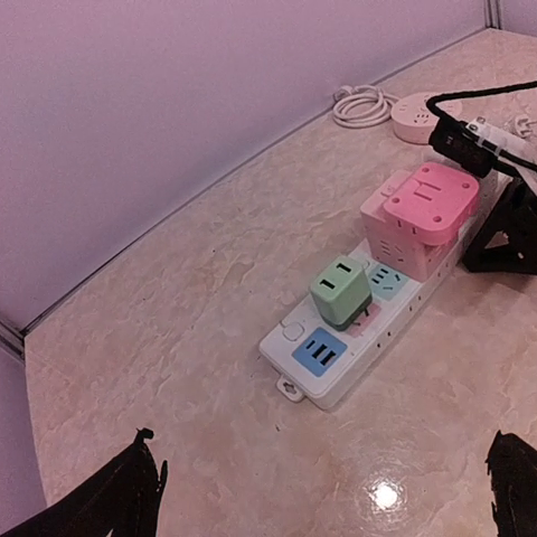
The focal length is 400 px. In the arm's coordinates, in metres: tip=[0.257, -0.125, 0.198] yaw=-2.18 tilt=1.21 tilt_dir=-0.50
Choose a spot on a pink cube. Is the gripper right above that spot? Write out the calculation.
Pink cube: pixel (396, 244)
Going straight down, the gripper lands at: (397, 523)
Error right in the picture ≈ 0.029 m
Error up in the picture ≈ 0.189 m
Picture right, in the arm's axes = (cos(yaw), sin(yaw)) = (cos(-2.18), sin(-2.18)) = (-0.572, -0.820)
Picture up, in the arm's axes = (-sin(yaw), cos(yaw)) = (0.820, -0.572)
Move = error right × picture right + error up × picture up = 0.029 × (-0.572, -0.820) + 0.189 × (0.820, -0.572) = (0.138, -0.132) m
New position = tip + move = (0.257, -0.125) + (0.138, -0.132) = (0.395, -0.257) m
Distance to move = √(0.138² + (-0.132)²) = 0.191 m
Lined up (within 0.02 m)? 0.191 ≥ 0.02, so no
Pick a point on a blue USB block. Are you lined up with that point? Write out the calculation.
Blue USB block: pixel (319, 352)
Going straight down, the gripper lands at: (397, 523)
Error right in the picture ≈ -0.044 m
Error up in the picture ≈ 0.130 m
Picture right, in the arm's axes = (cos(yaw), sin(yaw)) = (cos(-2.18), sin(-2.18)) = (-0.572, -0.820)
Picture up, in the arm's axes = (-sin(yaw), cos(yaw)) = (0.820, -0.572)
Move = error right × picture right + error up × picture up = -0.044 × (-0.572, -0.820) + 0.130 × (0.820, -0.572) = (0.132, -0.038) m
New position = tip + move = (0.257, -0.125) + (0.132, -0.038) = (0.389, -0.163) m
Distance to move = √(0.132² + (-0.038)²) = 0.137 m
Lined up (within 0.02 m)? 0.137 ≥ 0.02, so no
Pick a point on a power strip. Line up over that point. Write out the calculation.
Power strip: pixel (339, 386)
Going straight down, the gripper lands at: (397, 523)
Error right in the picture ≈ -0.032 m
Error up in the picture ≈ 0.103 m
Picture right, in the arm's axes = (cos(yaw), sin(yaw)) = (cos(-2.18), sin(-2.18)) = (-0.572, -0.820)
Picture up, in the arm's axes = (-sin(yaw), cos(yaw)) = (0.820, -0.572)
Move = error right × picture right + error up × picture up = -0.032 × (-0.572, -0.820) + 0.103 × (0.820, -0.572) = (0.103, -0.033) m
New position = tip + move = (0.257, -0.125) + (0.103, -0.033) = (0.360, -0.158) m
Distance to move = √(0.103² + (-0.033)²) = 0.108 m
Lined up before moving (within 0.02 m)? 0.108 ≥ 0.02, so no
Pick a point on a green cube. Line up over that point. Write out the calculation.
Green cube: pixel (339, 291)
Going straight down, the gripper lands at: (397, 523)
Error right in the picture ≈ -0.016 m
Error up in the picture ≈ 0.151 m
Picture right, in the arm's axes = (cos(yaw), sin(yaw)) = (cos(-2.18), sin(-2.18)) = (-0.572, -0.820)
Picture up, in the arm's axes = (-sin(yaw), cos(yaw)) = (0.820, -0.572)
Move = error right × picture right + error up × picture up = -0.016 × (-0.572, -0.820) + 0.151 × (0.820, -0.572) = (0.133, -0.073) m
New position = tip + move = (0.257, -0.125) + (0.133, -0.073) = (0.390, -0.198) m
Distance to move = √(0.133² + (-0.073)²) = 0.152 m
Lined up before moving (within 0.02 m)? 0.152 ≥ 0.02, so no
